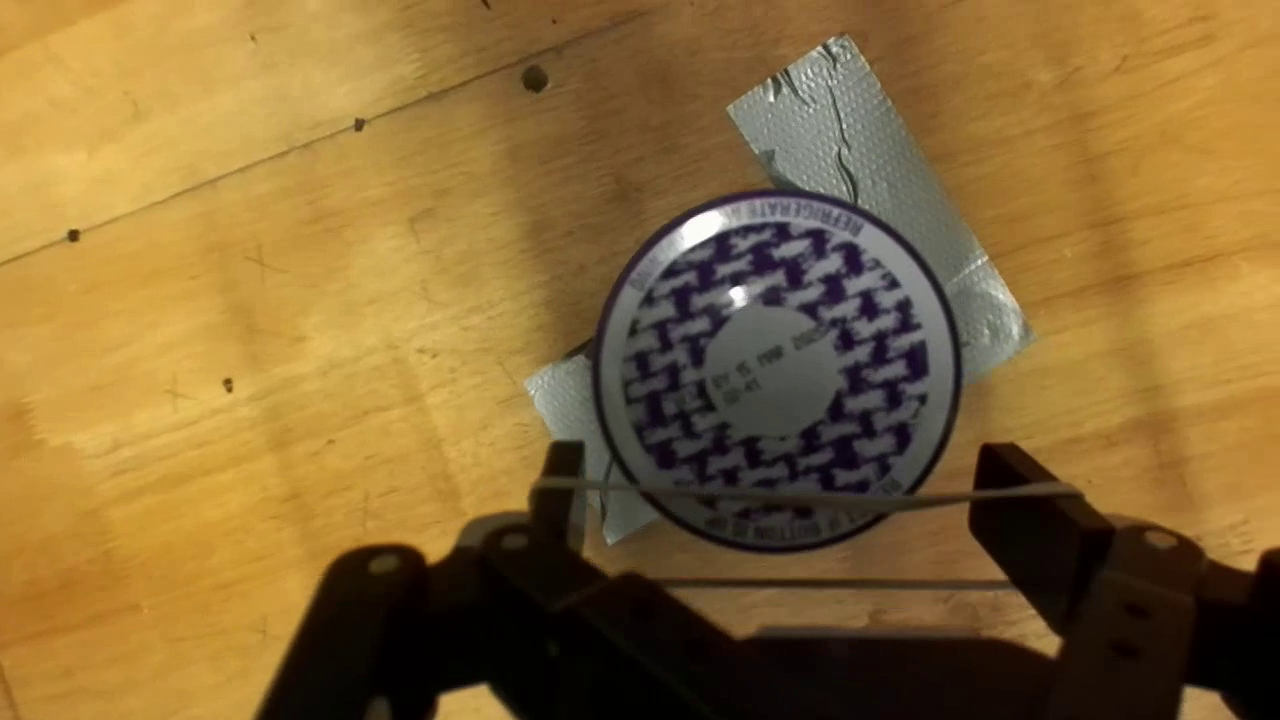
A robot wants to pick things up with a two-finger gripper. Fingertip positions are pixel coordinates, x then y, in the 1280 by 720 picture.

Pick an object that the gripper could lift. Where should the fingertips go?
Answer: [[606, 492], [931, 229]]

